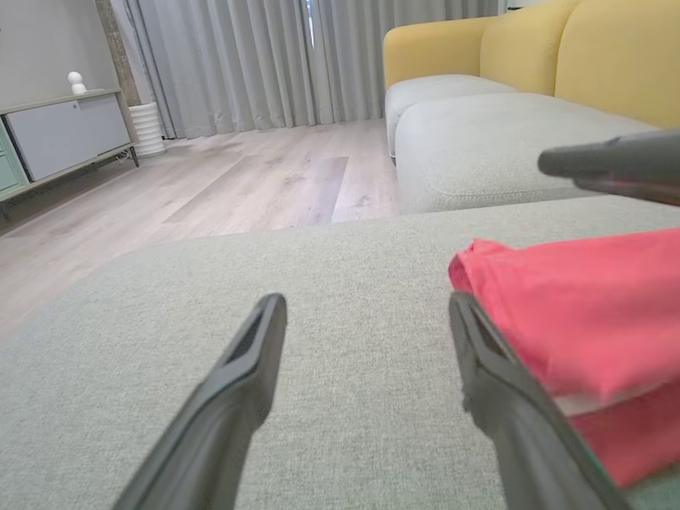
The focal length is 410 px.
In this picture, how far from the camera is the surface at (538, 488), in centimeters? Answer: Estimated at 5.7 cm.
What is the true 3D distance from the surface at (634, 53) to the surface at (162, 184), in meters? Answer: I'd say 2.228 m.
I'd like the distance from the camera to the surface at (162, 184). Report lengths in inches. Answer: 93.8 in from the camera.
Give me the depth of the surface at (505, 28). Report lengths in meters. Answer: Looks like 2.055 m.
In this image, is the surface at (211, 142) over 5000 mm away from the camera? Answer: No
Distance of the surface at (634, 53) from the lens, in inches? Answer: About 39.4 in from the camera.
